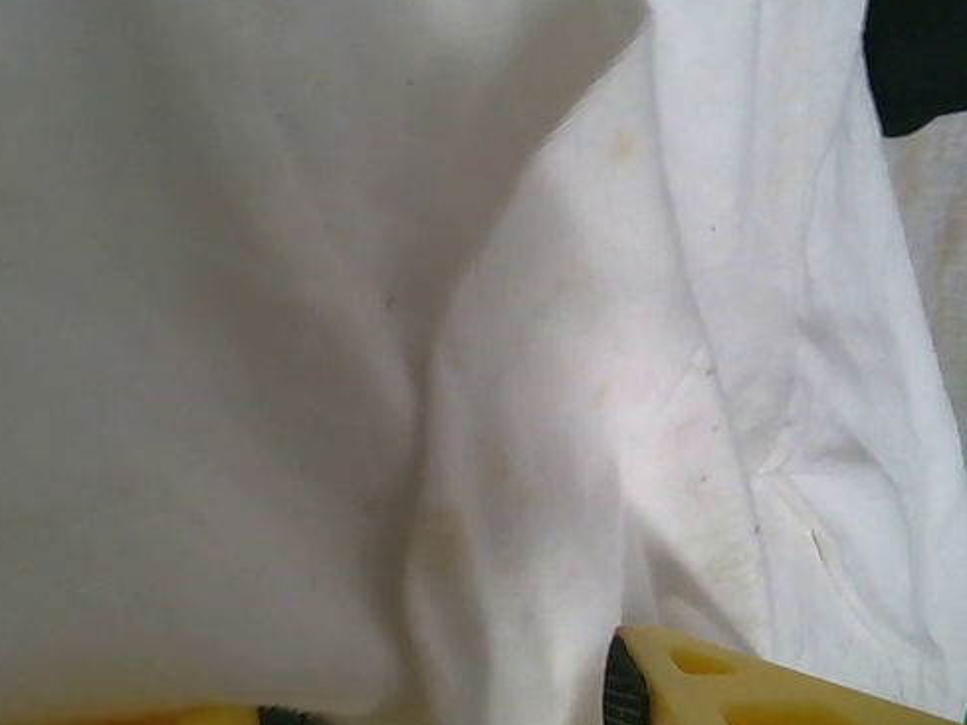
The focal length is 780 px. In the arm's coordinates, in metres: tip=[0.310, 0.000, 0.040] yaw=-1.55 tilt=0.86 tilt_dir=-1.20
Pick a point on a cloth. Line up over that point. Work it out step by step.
Cloth: pixel (367, 302)
Going straight down, the gripper lands at: (433, 650)
Gap right in the picture ≈ 0.003 m
Gap up in the picture ≈ 0.042 m
Picture right, in the arm's axes = (cos(yaw), sin(yaw)) = (cos(-1.55), sin(-1.55)) = (0.021, -1.000)
Picture up, in the arm's axes = (-sin(yaw), cos(yaw)) = (1.000, 0.021)
Move = gap right × picture right + gap up × picture up = 0.003 × (0.021, -1.000) + 0.042 × (1.000, 0.021) = (0.042, -0.002) m
Goal = tip + move = (0.310, 0.000) + (0.042, -0.002) = (0.352, -0.002) m
Distance to move = √(0.042² + (-0.002)²) = 0.042 m
Already lined up (within 0.02 m)? 0.042 ≥ 0.02, so no
